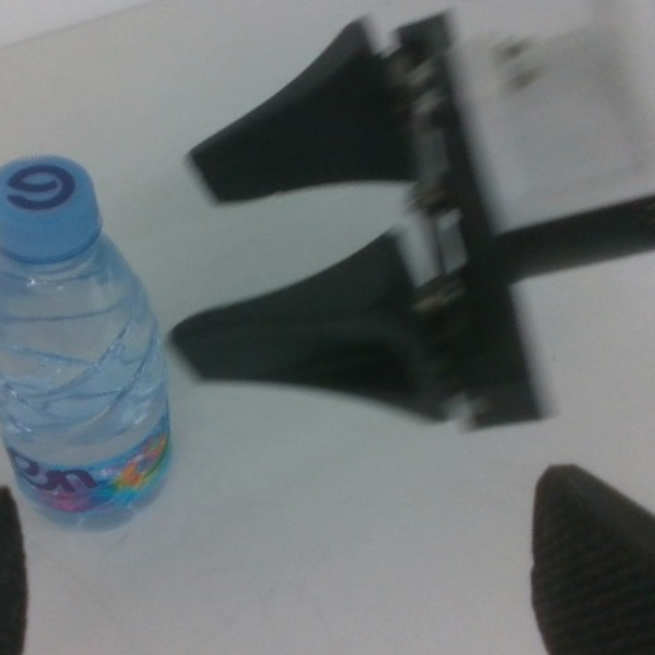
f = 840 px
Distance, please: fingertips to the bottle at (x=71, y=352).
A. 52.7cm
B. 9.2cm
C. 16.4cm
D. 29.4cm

C

